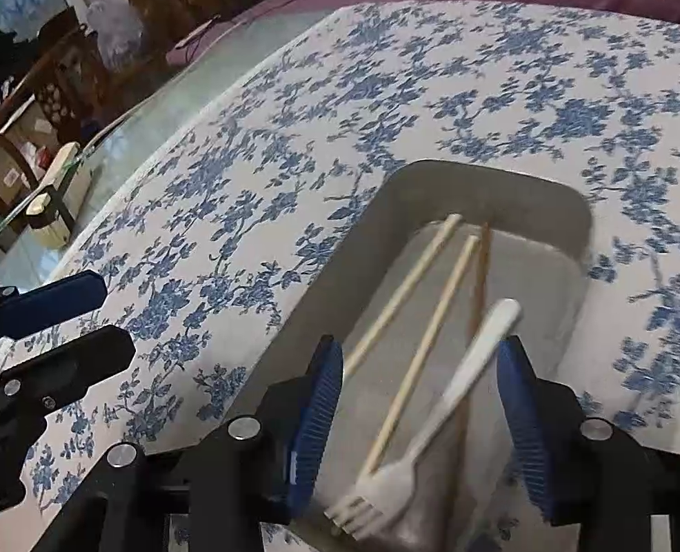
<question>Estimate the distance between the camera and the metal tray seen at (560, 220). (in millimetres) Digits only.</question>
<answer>213</answer>
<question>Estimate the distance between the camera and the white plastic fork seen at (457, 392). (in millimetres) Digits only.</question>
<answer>206</answer>
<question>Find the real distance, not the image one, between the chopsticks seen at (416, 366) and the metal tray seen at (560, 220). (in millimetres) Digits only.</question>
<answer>115</answer>
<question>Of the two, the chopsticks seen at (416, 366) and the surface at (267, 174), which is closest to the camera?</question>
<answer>chopsticks seen at (416, 366)</answer>
